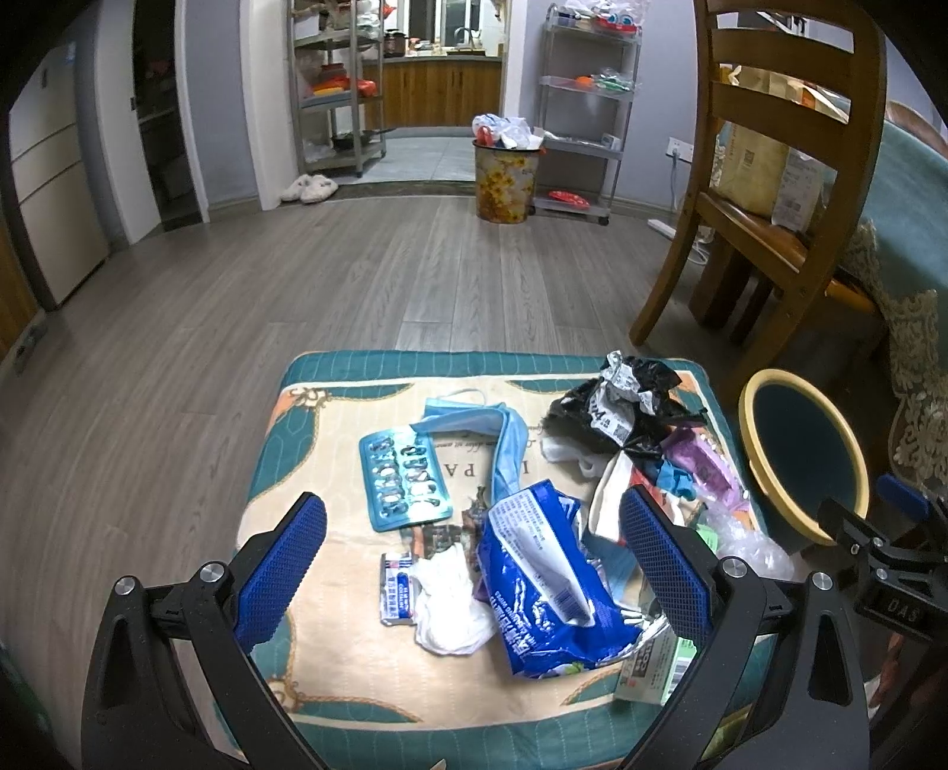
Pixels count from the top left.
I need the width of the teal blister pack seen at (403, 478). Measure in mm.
about 68 mm

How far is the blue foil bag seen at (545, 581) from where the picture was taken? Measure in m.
about 0.20 m

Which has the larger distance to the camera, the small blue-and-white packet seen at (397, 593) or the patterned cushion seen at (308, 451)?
the patterned cushion

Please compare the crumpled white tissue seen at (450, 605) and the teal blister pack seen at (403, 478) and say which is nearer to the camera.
the crumpled white tissue

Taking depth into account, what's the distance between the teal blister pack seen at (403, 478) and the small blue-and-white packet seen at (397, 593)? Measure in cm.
about 10 cm

